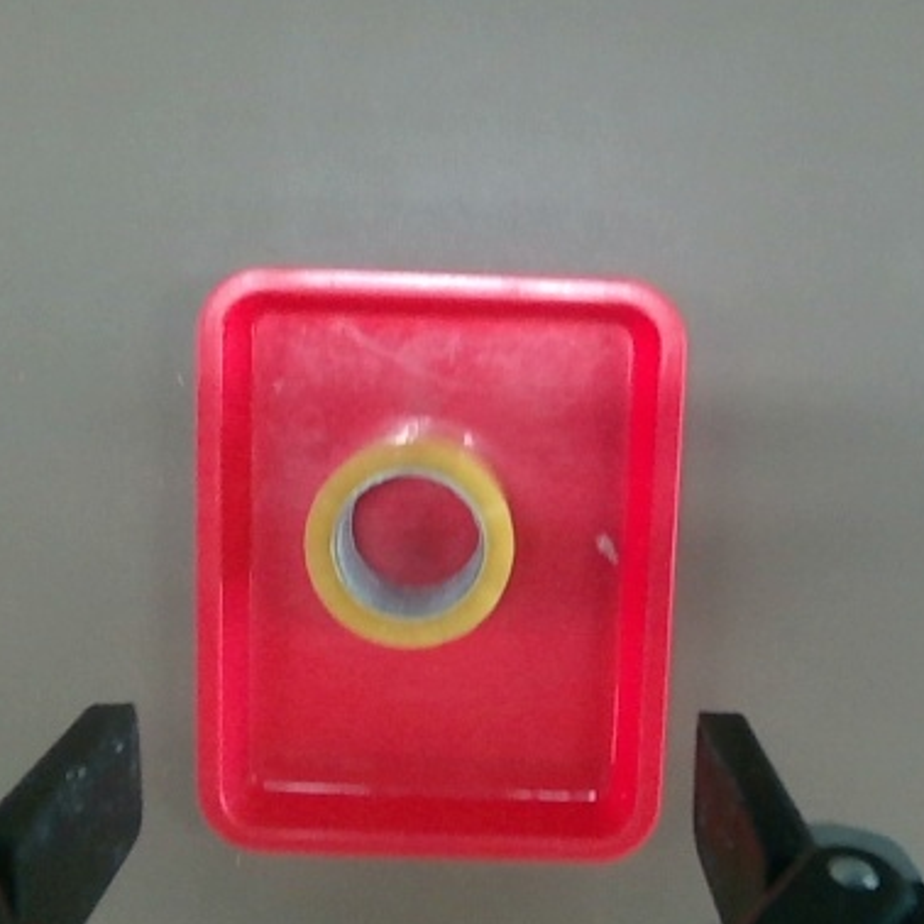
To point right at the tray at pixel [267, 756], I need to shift 0.118 m to the left and 0.206 m down.
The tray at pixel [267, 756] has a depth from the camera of 0.566 m.
